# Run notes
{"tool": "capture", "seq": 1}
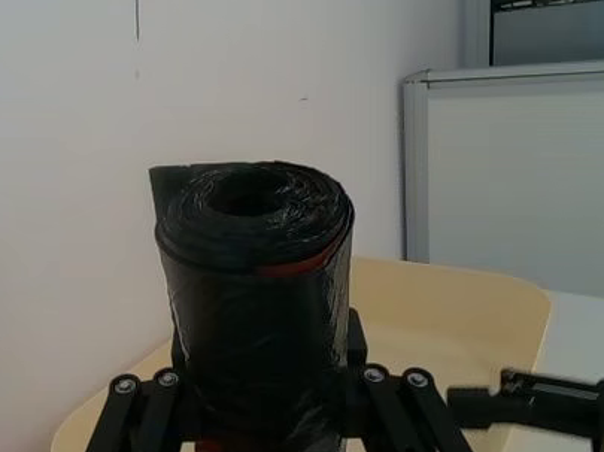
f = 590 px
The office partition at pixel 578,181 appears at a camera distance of 853 millimeters.
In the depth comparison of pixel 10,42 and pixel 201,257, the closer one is pixel 201,257.
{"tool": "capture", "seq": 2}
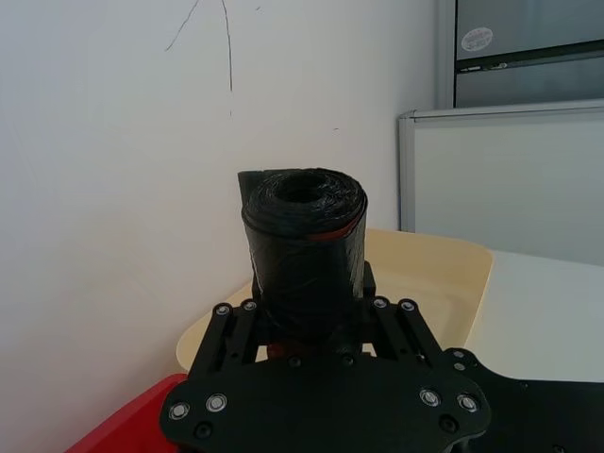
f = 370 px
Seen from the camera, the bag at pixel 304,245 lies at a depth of 120 millimeters.
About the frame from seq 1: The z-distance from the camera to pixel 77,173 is 366 millimeters.
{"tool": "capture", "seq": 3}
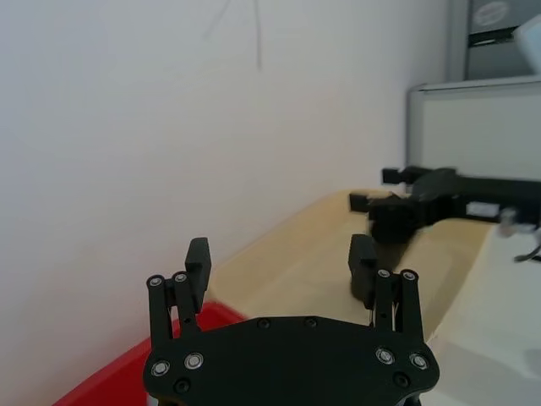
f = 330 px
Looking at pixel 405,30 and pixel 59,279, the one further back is pixel 405,30.
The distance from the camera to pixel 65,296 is 295 millimeters.
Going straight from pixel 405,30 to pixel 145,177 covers 699 millimeters.
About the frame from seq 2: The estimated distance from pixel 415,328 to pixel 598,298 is 508 millimeters.
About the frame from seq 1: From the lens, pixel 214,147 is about 490 millimeters away.
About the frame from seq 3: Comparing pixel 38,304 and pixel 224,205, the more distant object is pixel 224,205.
